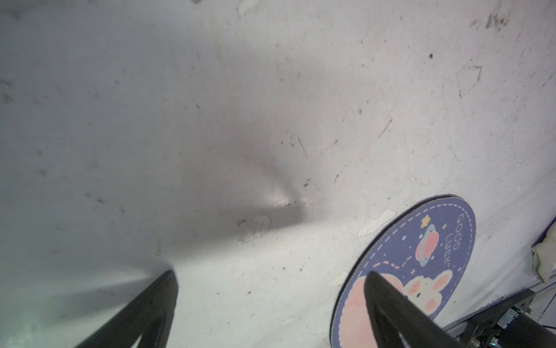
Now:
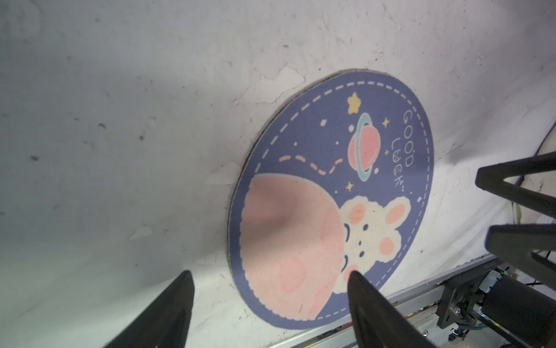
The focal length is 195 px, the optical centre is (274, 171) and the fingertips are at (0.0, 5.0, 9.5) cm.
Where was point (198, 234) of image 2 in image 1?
[317, 316]
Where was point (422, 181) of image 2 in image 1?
[463, 256]
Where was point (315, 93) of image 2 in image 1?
[402, 222]
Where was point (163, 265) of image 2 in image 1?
[294, 337]
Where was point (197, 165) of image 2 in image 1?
[325, 278]
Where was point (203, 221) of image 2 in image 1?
[321, 308]
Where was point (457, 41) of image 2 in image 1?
[503, 158]
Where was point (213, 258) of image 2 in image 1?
[322, 329]
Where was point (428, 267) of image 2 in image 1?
[457, 312]
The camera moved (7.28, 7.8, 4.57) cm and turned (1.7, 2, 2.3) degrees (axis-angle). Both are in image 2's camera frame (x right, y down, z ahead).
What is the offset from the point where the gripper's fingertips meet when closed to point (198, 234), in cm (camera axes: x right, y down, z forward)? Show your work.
Match in image 1: (317, 316)
Lens distortion: small
Without the rotation = (317, 316) rotated by (-1.7, -2, -2.3) degrees = (317, 322)
Disparity in x = 317 - 198 = 119 px
Pixels from centre = 317 - 274 = 43 px
Depth = (focal length * move right - pixels from centre * move ahead) / disparity = (195 * 7.28 - 43 * 4.57) / 119 = (1419.6 - 196.51) / 119 = 1223.09 / 119 = 10.3 cm
Right of the camera ≈ -4.0 cm
Down from the camera ≈ 3.1 cm
From the fingertips = (right, down, depth) - fingertips = (-4.0, 3.1, 10.3) - (0.0, 5.0, 9.5) = (-4.0, -1.9, 0.8) cm
Between the fingers? no
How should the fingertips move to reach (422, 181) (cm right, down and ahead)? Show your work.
Match in image 1: (463, 256)
Lens distortion: small, but non-square pixels can throw off triangulation
Depth by eye ≈ 17.4 cm
Right of the camera = (x - centre x) * depth / focal length = (422 - 274) * 17.4 / 195 = 13.2 cm
Down from the camera = (y - centre y) * depth / focal length = (181 - 171) * 17.4 / 195 = 0.9 cm
From the fingertips = (right, down, depth) - fingertips = (13.2, 0.9, 17.4) - (0.0, 5.0, 9.5) = (13.2, -4.1, 7.9) cm
Between the fingers? no
